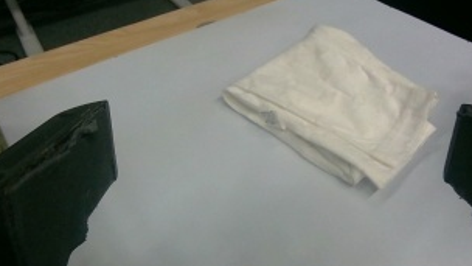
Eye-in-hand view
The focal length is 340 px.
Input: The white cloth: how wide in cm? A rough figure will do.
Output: approx. 17 cm
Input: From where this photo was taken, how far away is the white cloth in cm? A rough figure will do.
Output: approx. 34 cm
